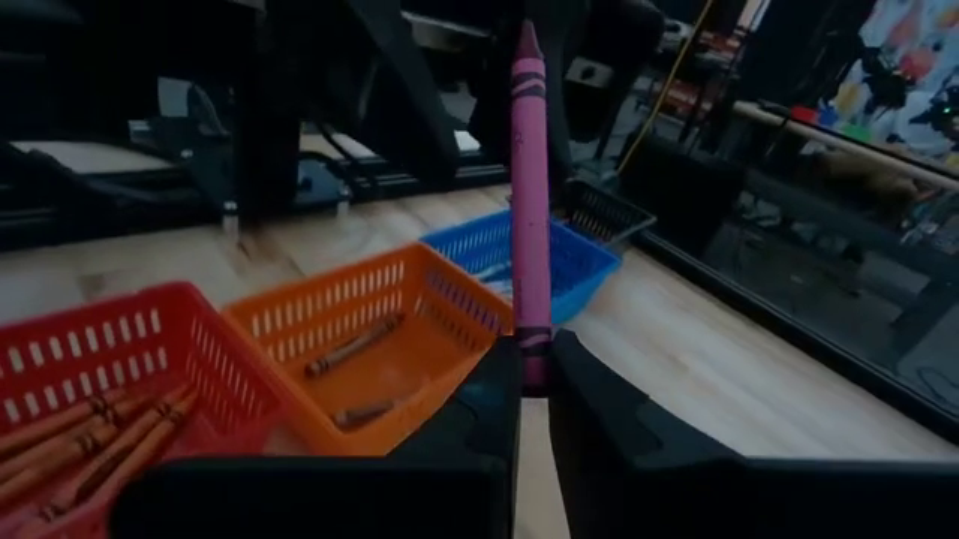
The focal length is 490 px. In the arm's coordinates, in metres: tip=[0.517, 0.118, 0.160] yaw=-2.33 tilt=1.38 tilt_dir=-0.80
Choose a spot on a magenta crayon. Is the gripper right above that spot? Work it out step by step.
Magenta crayon: at (528, 159)
Spot straight below the gripper: (532, 353)
Offset right in the picture ≈ -0.010 m
Offset up in the picture ≈ 0.022 m
Picture right, in the arm's axes = (cos(yaw), sin(yaw)) = (cos(-2.33), sin(-2.33)) = (-0.688, -0.725)
Picture up, in the arm's axes = (-sin(yaw), cos(yaw)) = (0.725, -0.688)
Move = offset right × picture right + offset up × picture up = -0.010 × (-0.688, -0.725) + 0.022 × (0.725, -0.688) = (0.023, -0.008) m
New position = tip + move = (0.517, 0.118) + (0.023, -0.008) = (0.540, 0.110) m
Distance to move = √(0.023² + (-0.008)²) = 0.024 m
Lined up (within 0.02 m)? 0.024 ≥ 0.02, so no
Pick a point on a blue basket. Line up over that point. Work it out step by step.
Blue basket: at (474, 244)
Spot straight below the gripper: (532, 353)
Offset right in the picture ≈ 0.009 m, after correcting for the viewing angle (in raw pixels, the point is left of the landing spot)
Offset up in the picture ≈ 0.295 m
Picture right, in the arm's axes = (cos(yaw), sin(yaw)) = (cos(-2.33), sin(-2.33)) = (-0.688, -0.725)
Picture up, in the arm's axes = (-sin(yaw), cos(yaw)) = (0.725, -0.688)
Move = offset right × picture right + offset up × picture up = 0.009 × (-0.688, -0.725) + 0.295 × (0.725, -0.688) = (0.208, -0.209) m
New position = tip + move = (0.517, 0.118) + (0.208, -0.209) = (0.725, -0.091) m
Distance to move = √(0.208² + (-0.209)²) = 0.295 m
Lined up before moving (within 0.02 m)? 0.295 ≥ 0.02, so no
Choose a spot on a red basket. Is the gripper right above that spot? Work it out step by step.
Red basket: at (144, 342)
Spot straight below the gripper: (532, 353)
Offset right in the picture ≈ -0.168 m
Offset up in the picture ≈ 0.118 m
Picture right, in the arm's axes = (cos(yaw), sin(yaw)) = (cos(-2.33), sin(-2.33)) = (-0.688, -0.725)
Picture up, in the arm's axes = (-sin(yaw), cos(yaw)) = (0.725, -0.688)
Move = offset right × picture right + offset up × picture up = -0.168 × (-0.688, -0.725) + 0.118 × (0.725, -0.688) = (0.201, 0.041) m
New position = tip + move = (0.517, 0.118) + (0.201, 0.041) = (0.718, 0.159) m
Distance to move = √(0.201² + 0.041²) = 0.205 m
Lined up (within 0.02 m)? 0.205 ≥ 0.02, so no
